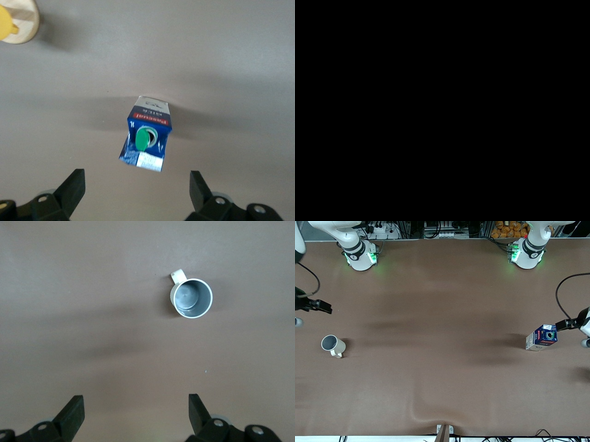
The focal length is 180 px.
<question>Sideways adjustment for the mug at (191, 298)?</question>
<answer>12.3 cm to the right</answer>
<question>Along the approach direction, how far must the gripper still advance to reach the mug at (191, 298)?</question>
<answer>29.9 cm</answer>
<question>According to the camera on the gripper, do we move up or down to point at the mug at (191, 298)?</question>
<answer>up</answer>
